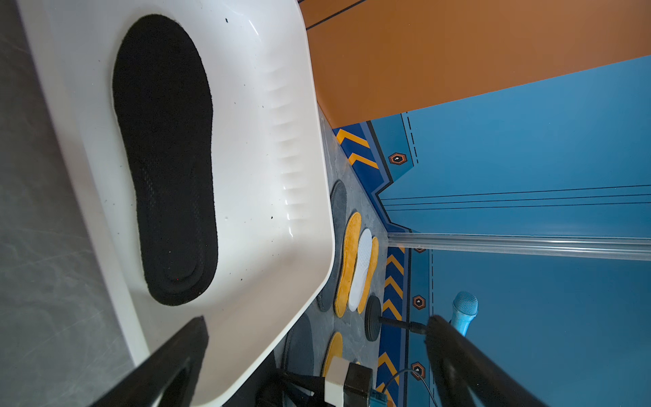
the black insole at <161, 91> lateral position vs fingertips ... Left 13.5 cm
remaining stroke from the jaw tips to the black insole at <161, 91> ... 15.3 cm
